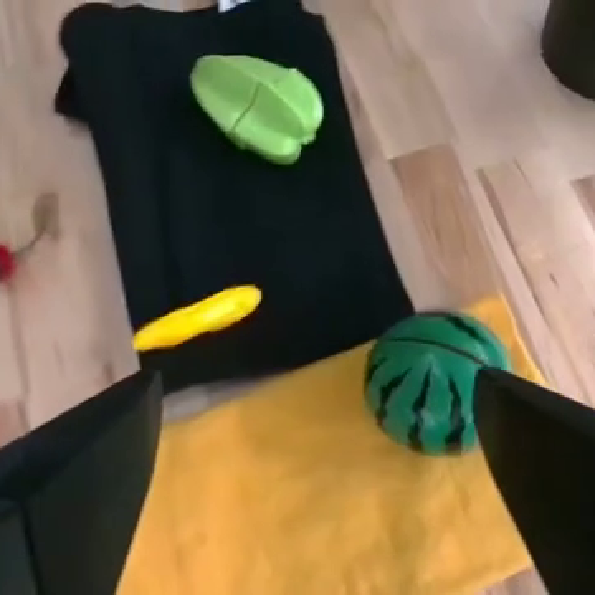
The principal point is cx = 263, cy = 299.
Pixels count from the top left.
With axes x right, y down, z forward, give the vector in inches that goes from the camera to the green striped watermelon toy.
[2.4, 0.9, 8.2]

